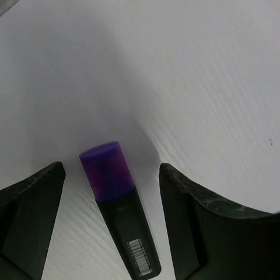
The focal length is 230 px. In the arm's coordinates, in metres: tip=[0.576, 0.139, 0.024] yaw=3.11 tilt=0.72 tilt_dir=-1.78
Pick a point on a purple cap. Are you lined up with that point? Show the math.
Purple cap: at (107, 172)
Spot straight below the gripper: (110, 167)
Gap right in the image ≈ -0.003 m
Gap up in the image ≈ 0.001 m
Image right, in the arm's axes = (cos(yaw), sin(yaw)) = (cos(3.11), sin(3.11)) = (-1.000, 0.032)
Image up, in the arm's axes = (-sin(yaw), cos(yaw)) = (-0.032, -1.000)
Move = gap right × image right + gap up × image up = -0.003 × (-1.000, 0.032) + 0.001 × (-0.032, -1.000) = (0.003, -0.001) m
Target = tip + move = (0.576, 0.139) + (0.003, -0.001) = (0.579, 0.138) m
Length of the move = √(0.003² + (-0.001)²) = 0.003 m
Lined up (within 0.02 m)? 0.003 < 0.02, so yes
